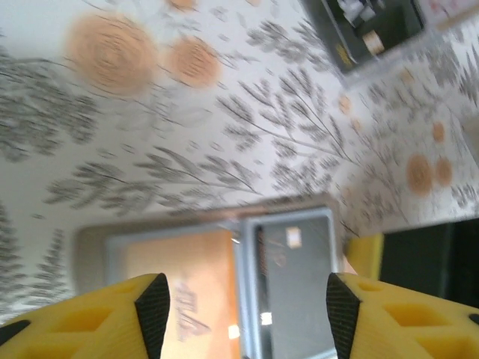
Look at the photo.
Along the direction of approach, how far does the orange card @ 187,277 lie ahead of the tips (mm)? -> Roughly 40 mm ahead of the tips.
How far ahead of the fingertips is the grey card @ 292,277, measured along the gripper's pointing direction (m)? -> Around 0.064 m forward.
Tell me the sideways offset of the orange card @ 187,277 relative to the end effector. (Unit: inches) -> Close to 1.1 in left.
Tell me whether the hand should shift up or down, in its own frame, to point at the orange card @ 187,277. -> Move down.
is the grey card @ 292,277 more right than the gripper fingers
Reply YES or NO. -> YES
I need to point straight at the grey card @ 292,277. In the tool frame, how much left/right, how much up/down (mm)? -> Shift 28 mm right and 58 mm down.
